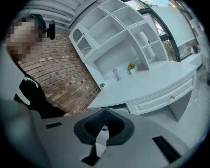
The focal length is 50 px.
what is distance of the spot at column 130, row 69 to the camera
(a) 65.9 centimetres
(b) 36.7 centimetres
(a)
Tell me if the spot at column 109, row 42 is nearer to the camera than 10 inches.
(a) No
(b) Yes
(a)
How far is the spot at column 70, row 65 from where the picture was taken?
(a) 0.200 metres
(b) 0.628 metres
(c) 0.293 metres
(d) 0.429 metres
(b)
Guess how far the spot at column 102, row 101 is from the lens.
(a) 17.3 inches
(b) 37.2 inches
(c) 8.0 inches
(a)
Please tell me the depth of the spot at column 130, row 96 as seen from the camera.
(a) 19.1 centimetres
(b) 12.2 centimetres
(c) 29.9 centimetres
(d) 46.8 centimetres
(c)
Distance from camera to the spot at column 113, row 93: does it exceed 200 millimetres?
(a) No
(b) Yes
(b)
